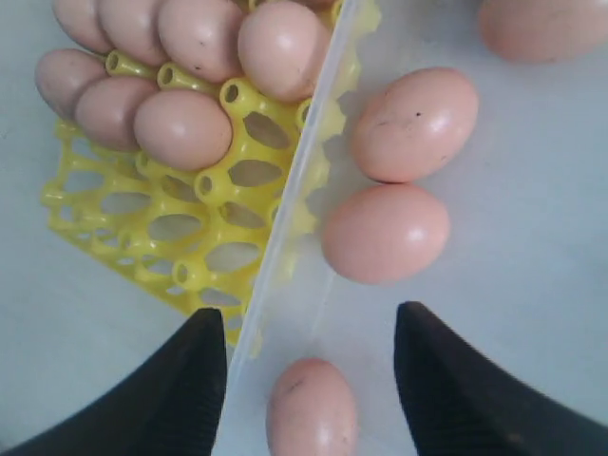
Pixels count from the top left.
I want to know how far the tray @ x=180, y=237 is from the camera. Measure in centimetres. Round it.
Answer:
Its depth is about 28 cm.
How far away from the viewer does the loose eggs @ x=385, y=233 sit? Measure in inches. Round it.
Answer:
8 in from the camera.
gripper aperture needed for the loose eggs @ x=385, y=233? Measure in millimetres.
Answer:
Close to 55 mm.
